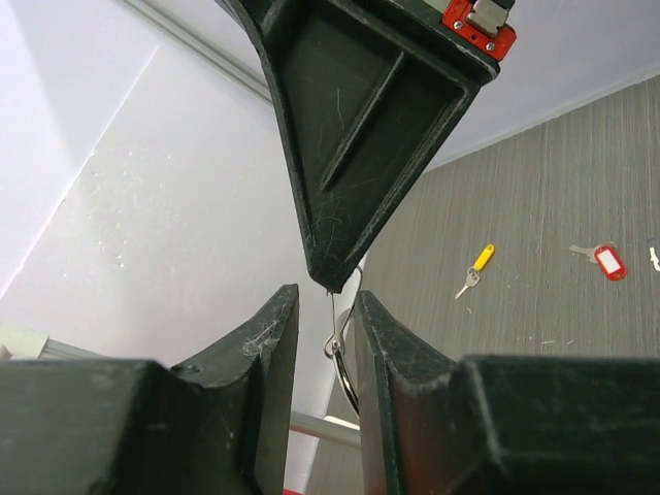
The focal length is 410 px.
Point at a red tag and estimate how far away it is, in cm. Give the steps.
Pixel: (608, 258)
Opposite edges: (600, 246), (620, 279)
Apparent size = sqrt((620 - 600)^2 + (279 - 246)^2) = 39 px
True size ≈ 4.7 cm
Distance from the camera = focal length * true size / apparent size = 410 * 4.7 / 39 = 49.4 cm
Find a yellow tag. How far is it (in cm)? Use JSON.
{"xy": [489, 250], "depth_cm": 64.0}
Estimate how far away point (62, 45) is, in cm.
66.1
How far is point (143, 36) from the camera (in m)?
0.739
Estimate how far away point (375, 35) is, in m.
0.115
